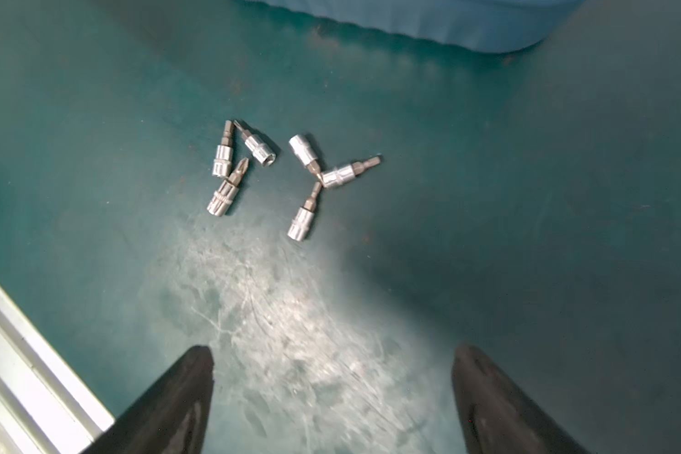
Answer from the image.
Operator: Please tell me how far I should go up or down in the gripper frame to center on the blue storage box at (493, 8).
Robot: 95 millimetres up.
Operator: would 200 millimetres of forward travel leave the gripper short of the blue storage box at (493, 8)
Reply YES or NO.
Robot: NO.
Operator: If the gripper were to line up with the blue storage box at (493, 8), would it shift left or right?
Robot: Right.
